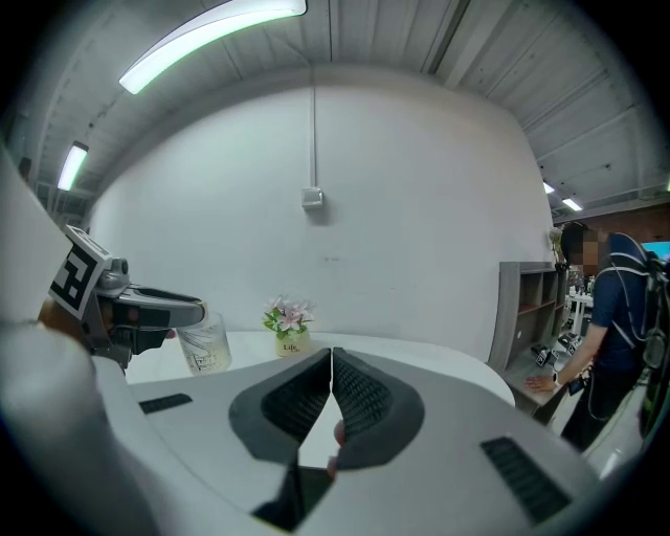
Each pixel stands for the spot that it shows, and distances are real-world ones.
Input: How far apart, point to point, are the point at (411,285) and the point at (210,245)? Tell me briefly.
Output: It comes to 0.945 m.
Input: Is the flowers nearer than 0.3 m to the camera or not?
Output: No.
